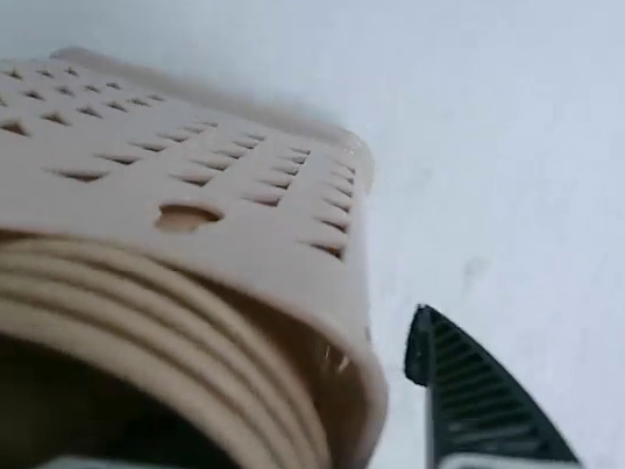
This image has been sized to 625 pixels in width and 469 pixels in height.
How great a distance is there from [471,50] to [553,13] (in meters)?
0.04

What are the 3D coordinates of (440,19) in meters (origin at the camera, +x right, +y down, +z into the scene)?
(0.058, -0.098, 0.236)

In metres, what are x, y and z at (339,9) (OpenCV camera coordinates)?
(0.012, -0.101, 0.237)

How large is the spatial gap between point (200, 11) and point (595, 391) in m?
0.25

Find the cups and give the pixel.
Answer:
(144, 317)

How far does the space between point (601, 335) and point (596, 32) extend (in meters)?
0.14

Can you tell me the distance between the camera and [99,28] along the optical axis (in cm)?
24.0

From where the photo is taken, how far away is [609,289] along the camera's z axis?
23.7 cm

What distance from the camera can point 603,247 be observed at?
237mm

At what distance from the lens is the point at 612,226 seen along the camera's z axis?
0.24m

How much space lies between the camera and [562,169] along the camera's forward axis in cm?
23.7

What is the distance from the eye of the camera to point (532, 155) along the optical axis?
0.777 ft

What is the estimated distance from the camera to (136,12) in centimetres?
23.9

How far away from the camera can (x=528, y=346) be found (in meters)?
0.24

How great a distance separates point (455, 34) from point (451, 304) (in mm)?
123
